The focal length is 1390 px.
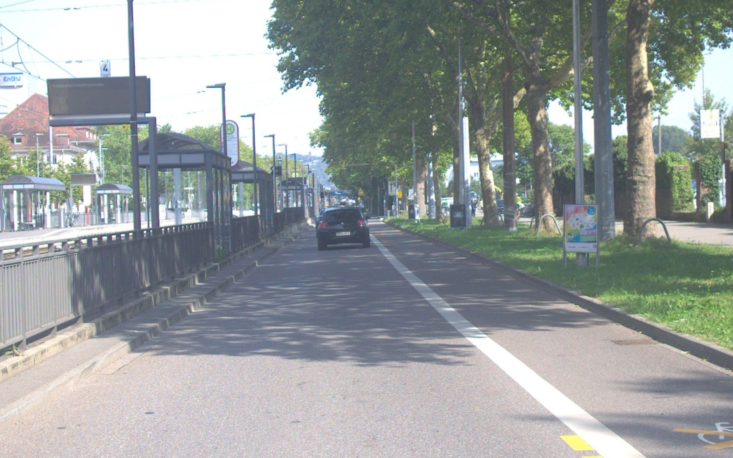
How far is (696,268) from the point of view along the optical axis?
24.8 m

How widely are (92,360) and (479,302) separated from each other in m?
8.80

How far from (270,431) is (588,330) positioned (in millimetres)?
7694

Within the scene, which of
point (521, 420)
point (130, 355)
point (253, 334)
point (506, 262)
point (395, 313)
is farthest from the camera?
point (506, 262)

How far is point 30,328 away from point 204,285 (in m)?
12.9

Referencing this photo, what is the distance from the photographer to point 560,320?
1751 cm

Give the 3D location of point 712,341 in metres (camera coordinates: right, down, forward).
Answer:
(3.45, 1.11, 13.87)

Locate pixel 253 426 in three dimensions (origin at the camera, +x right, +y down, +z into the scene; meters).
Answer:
(-0.79, 1.38, 9.78)

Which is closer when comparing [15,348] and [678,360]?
[15,348]

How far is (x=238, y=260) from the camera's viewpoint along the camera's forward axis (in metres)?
33.5

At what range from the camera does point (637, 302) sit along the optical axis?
18111 mm

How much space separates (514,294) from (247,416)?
1264 cm

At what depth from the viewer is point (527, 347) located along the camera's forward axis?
14467 mm

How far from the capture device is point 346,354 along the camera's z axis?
1438cm

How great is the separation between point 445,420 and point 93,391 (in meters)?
3.35

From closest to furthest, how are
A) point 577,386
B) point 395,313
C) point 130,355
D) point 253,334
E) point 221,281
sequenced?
point 577,386
point 130,355
point 253,334
point 395,313
point 221,281

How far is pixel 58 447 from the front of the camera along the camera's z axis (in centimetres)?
891

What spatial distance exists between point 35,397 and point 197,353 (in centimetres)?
428

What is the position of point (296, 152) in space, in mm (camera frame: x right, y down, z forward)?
(-3731, -4061, 74101)

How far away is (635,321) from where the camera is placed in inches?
651

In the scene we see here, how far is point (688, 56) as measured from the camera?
60380 mm

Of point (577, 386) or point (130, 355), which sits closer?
point (577, 386)

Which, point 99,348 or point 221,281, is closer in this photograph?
point 99,348
